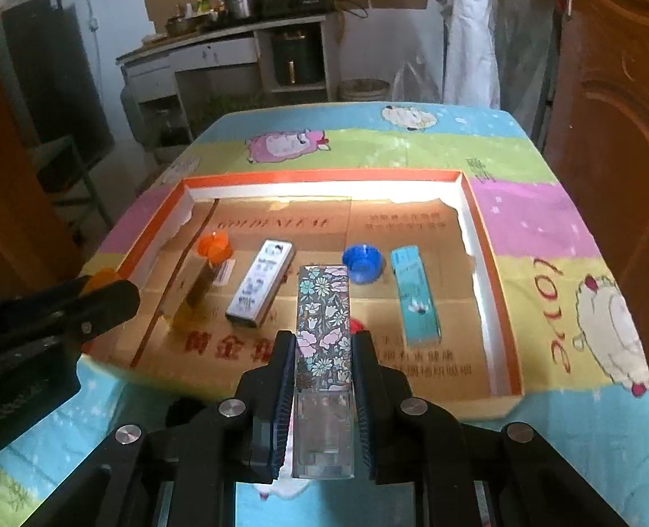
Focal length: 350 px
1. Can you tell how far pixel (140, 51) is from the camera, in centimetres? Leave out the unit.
142
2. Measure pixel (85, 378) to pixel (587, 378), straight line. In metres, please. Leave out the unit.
0.38
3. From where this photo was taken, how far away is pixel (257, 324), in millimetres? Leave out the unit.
239
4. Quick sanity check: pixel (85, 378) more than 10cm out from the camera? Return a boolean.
true
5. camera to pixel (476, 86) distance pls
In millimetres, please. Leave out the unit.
1145
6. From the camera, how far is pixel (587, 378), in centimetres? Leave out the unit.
18
